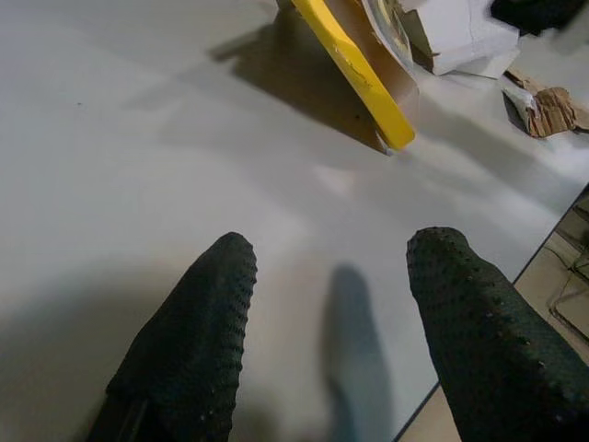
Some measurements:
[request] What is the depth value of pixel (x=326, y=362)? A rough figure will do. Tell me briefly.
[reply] 11 centimeters or so.
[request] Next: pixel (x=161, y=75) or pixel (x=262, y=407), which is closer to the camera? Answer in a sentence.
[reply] Pixel (x=262, y=407) is closest.
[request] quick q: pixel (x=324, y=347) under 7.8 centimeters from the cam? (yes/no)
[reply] No.
